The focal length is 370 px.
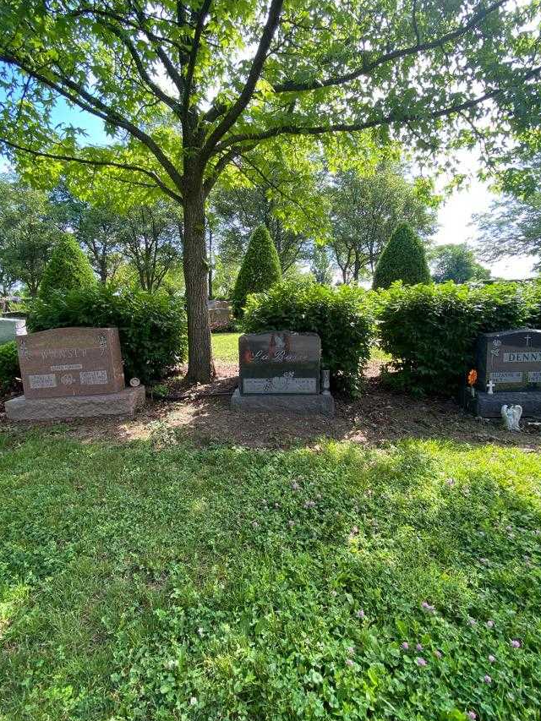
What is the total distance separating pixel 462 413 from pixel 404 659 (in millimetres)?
4179

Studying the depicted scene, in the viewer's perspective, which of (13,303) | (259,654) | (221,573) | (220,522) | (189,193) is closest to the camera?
(259,654)

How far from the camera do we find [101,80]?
4.93m

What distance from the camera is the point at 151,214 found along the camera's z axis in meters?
23.9

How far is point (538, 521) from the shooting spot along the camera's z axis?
263 centimetres

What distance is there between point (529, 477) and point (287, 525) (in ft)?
7.31

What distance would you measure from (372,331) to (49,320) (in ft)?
16.1

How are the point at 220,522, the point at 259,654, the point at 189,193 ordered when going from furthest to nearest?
the point at 189,193 → the point at 220,522 → the point at 259,654

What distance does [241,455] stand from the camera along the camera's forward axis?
12.4 ft

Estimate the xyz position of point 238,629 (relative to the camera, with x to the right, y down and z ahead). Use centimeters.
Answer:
(-15, 129, 183)

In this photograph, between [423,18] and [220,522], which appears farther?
[423,18]

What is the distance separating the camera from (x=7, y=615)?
1.94m

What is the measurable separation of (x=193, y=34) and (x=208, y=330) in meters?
3.96

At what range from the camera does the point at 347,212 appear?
24570 mm

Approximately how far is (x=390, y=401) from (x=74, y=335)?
15.4 ft

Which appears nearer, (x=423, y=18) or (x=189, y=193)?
(x=423, y=18)

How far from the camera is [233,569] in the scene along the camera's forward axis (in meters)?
2.22

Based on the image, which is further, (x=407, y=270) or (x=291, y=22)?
(x=407, y=270)

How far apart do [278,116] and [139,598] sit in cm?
520

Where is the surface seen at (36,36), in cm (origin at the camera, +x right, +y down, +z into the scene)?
(-262, -364, 405)

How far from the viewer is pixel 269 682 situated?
1565 mm

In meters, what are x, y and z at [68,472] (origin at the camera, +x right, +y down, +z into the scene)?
(-1.88, 1.03, 3.48)

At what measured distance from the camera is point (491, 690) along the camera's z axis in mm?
1553
